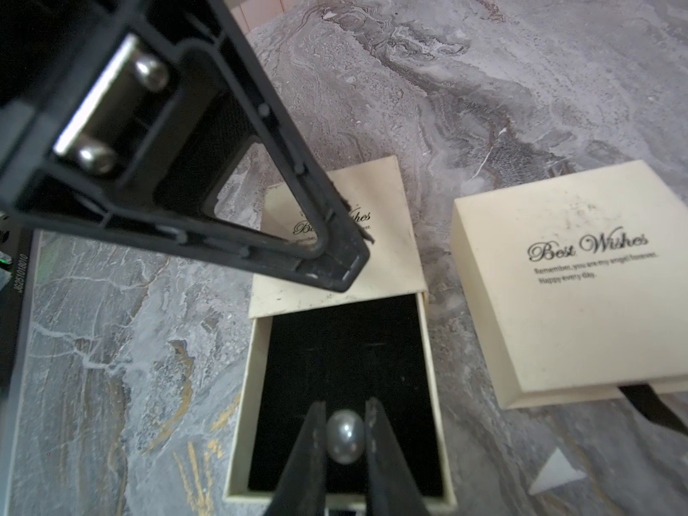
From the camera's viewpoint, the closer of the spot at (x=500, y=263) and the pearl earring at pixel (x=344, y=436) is the pearl earring at pixel (x=344, y=436).
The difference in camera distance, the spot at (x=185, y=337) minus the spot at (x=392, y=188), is 2.7 cm.
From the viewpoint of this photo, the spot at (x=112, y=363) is 17.6 cm away.
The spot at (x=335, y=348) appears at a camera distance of 12.5 cm.
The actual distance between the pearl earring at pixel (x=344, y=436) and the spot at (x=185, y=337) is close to 12.9 cm.
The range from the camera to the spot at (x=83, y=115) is 6.2 cm.
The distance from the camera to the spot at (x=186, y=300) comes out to 18.8 cm.
